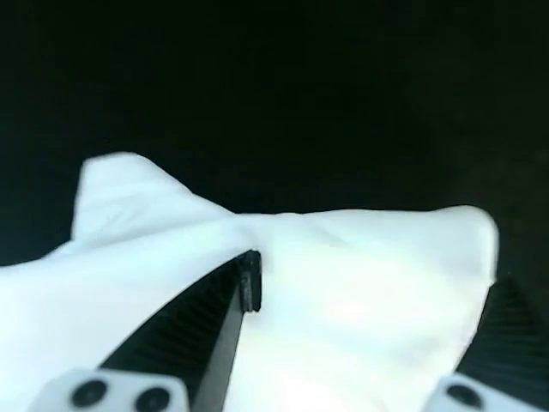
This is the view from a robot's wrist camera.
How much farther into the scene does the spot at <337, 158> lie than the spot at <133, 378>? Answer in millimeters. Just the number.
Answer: 81
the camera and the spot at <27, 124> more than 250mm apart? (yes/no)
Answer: no
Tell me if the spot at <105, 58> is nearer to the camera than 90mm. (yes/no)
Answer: no
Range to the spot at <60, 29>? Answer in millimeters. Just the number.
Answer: 154
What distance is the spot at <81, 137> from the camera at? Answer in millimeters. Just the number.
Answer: 162
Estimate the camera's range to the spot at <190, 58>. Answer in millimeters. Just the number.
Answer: 154
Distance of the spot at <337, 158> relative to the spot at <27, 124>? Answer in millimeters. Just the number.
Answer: 129
